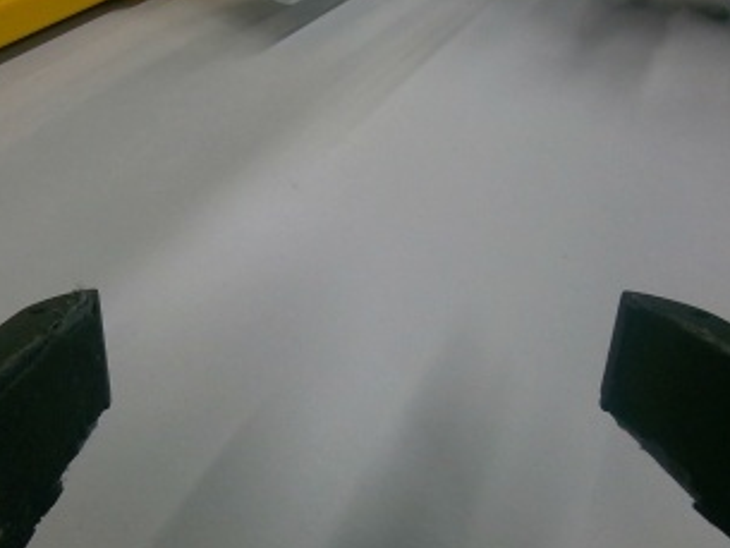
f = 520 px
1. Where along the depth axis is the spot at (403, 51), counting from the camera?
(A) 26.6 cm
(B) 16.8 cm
A
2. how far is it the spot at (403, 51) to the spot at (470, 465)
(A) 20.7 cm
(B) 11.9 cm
A
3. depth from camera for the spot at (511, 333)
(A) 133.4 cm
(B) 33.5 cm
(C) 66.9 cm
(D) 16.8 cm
D
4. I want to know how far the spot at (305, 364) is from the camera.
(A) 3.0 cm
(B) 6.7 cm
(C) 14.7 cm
C
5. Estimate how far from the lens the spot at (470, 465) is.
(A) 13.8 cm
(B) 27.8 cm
A
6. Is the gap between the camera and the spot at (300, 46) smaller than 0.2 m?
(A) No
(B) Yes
A
